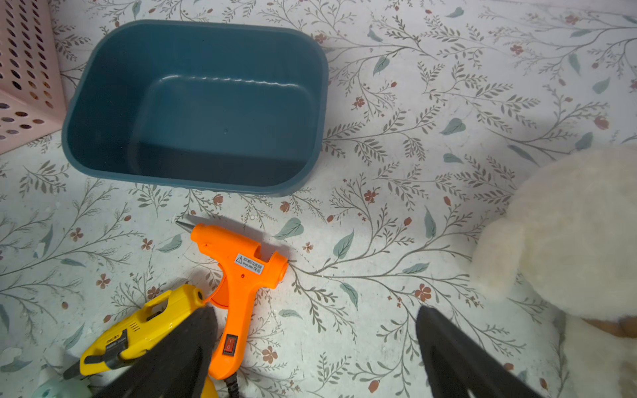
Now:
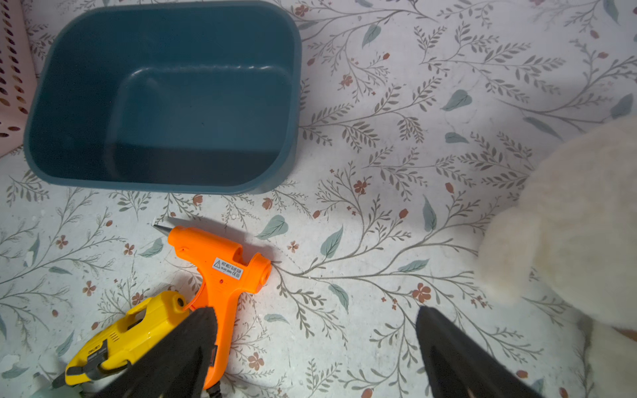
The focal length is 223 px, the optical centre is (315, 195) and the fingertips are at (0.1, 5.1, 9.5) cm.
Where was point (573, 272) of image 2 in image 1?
[552, 272]
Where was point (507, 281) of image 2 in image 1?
[498, 280]
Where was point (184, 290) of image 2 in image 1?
[202, 285]
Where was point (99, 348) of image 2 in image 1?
[118, 337]
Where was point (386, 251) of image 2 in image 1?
[392, 254]
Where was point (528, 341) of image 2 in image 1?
[513, 337]
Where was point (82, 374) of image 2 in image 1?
[101, 363]
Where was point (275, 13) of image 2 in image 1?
[302, 40]
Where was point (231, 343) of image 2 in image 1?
[247, 336]
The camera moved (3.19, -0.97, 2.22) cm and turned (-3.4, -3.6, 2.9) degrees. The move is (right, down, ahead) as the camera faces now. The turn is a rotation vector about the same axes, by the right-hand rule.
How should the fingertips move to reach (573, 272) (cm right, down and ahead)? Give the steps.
Same point in image 1: (552, 272)
Lens distortion: small, but non-square pixels can throw off triangulation
Depth by eye ≈ 14.1 cm
Right of the camera ≈ 16.3 cm
Down from the camera ≈ 4.6 cm
From the fingertips = (right, down, depth) - fingertips = (16.3, 4.6, 14.1) - (0.1, 5.1, 9.5) = (16.2, -0.5, 4.6) cm
Between the fingers? no
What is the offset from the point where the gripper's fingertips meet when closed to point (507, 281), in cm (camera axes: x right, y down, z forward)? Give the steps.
Same point in image 1: (498, 280)
Lens distortion: small
Corrected for the turn = (498, 280) rotated by (3.4, 3.6, -2.9) degrees = (523, 259)
Parallax in y = 259 - 281 = -22 px
Pixels from centre = 259 - 195 = 64 px
Depth = (focal length × move down - pixels from centre × move ahead) / parallax = (223 × (-0.97) - 64 × 2.22) / (-22) = (-216.31 - 142.08) / (-22) = -358.39 / (-22) = 16.3 cm
Right of the camera ≈ 14.1 cm
Down from the camera ≈ 5.9 cm
From the fingertips = (right, down, depth) - fingertips = (14.1, 5.9, 16.3) - (0.1, 5.1, 9.5) = (14.0, 0.8, 6.8) cm
Between the fingers? no
